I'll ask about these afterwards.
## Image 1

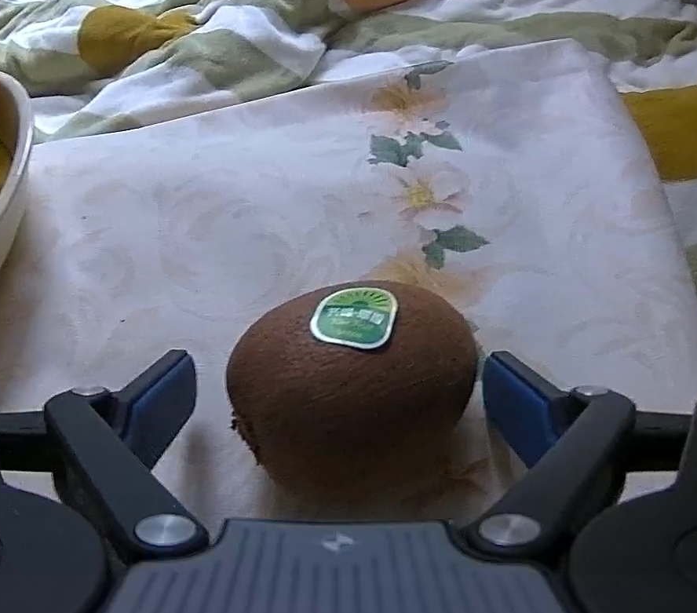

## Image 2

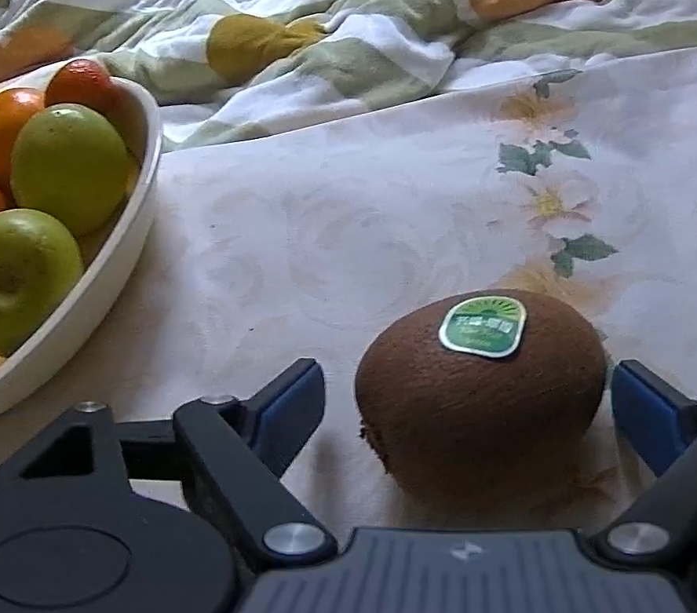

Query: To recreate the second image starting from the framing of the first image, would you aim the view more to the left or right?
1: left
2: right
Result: 1
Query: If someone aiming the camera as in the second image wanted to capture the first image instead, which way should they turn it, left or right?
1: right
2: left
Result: 1
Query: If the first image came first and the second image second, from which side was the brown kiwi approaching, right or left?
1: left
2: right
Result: 1
